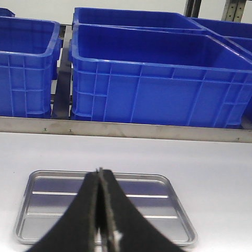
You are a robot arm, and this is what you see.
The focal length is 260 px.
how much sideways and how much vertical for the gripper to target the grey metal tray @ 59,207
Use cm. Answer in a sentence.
In the wrist camera view, aligning the jaws with the grey metal tray @ 59,207 takes a move of 5.5 cm left and 18.0 cm down.
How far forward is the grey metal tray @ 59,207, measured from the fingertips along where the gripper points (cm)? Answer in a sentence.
Moving straight along its axis, the tool tip reaches the level of the grey metal tray @ 59,207 after 20.9 cm.
